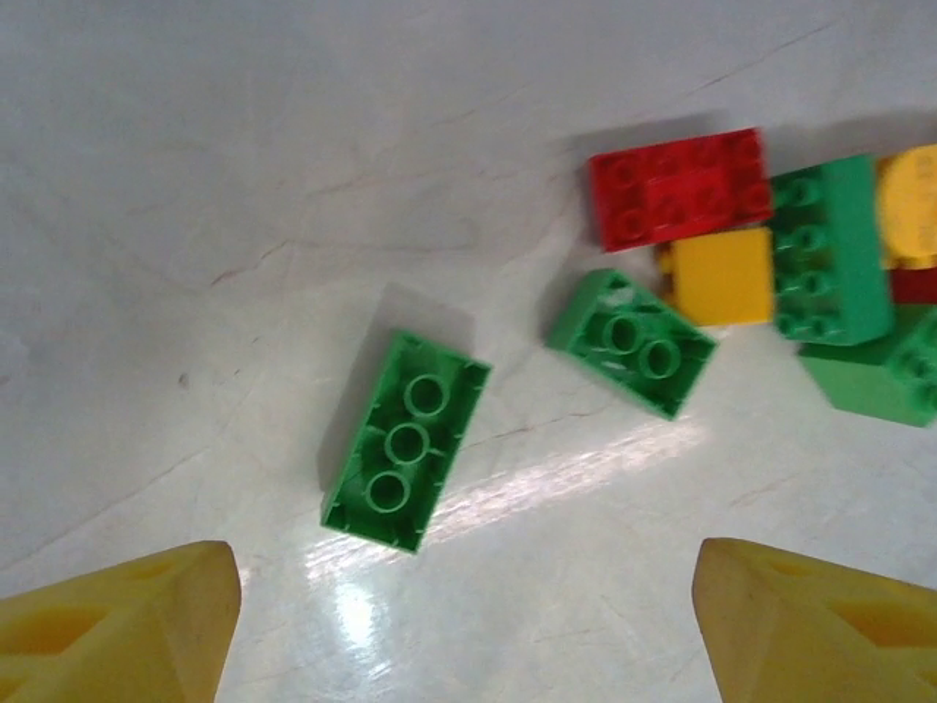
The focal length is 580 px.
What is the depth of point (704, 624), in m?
0.09
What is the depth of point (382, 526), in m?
0.18
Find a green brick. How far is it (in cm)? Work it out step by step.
Position in the image: (830, 284)
Opposite edges: (814, 168), (837, 345)
Apparent size = √((837 - 814)² + (345 - 168)²) = 178 px
Real size ≈ 6.3 cm
Depth = focal length × real size / apparent size = 580 × 6.3 / 178 = 20.5 cm
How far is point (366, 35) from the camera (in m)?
0.18
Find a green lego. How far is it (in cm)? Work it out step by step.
Position in the image: (617, 328)
Opposite edges: (571, 301), (696, 378)
Apparent size = √((696 - 571)² + (378 - 301)²) = 147 px
Real size ≈ 5.0 cm
Depth = focal length × real size / apparent size = 580 × 5.0 / 147 = 19.7 cm
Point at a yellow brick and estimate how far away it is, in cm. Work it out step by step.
Position in the image: (721, 271)
Opposite edges: (713, 235), (719, 324)
Apparent size = √((719 - 713)² + (324 - 235)²) = 89 px
Real size ≈ 3.0 cm
Depth = focal length × real size / apparent size = 580 × 3.0 / 89 = 19.6 cm
